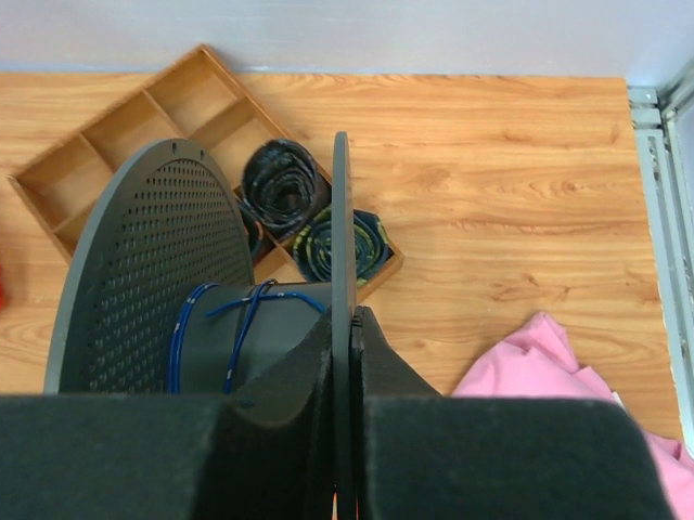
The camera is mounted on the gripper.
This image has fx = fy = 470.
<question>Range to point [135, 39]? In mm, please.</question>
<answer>550</answer>
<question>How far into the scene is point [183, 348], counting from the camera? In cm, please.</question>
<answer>16.0</answer>
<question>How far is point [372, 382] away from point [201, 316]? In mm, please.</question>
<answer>100</answer>
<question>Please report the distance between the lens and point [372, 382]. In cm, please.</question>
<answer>8.3</answer>
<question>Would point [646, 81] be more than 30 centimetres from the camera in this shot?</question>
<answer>Yes.</answer>
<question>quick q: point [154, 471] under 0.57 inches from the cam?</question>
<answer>No.</answer>
